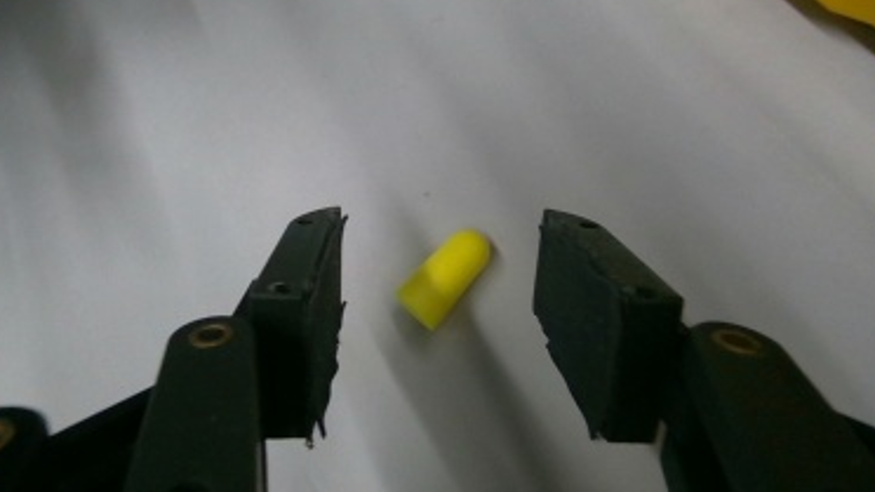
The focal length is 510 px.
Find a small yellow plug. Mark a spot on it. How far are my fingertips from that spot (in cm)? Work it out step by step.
Where the fingertips would meet: at (430, 239), depth ≈ 11.2 cm
Small yellow plug: at (445, 278), depth ≈ 12.1 cm
Forward = object depth − fingertip depth = 12.1 − 11.2 = 0.9 cm
Right of the fingertips ≈ 0.4 cm
Down from the fingertips ≈ 1.0 cm
Straight-line distance = √(forward² + right² + down²) = √(0.9² + 0.4² + 1.0²) = 1.4 cm
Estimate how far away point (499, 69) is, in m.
0.149
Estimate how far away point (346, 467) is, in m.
0.115
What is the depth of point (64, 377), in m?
0.134
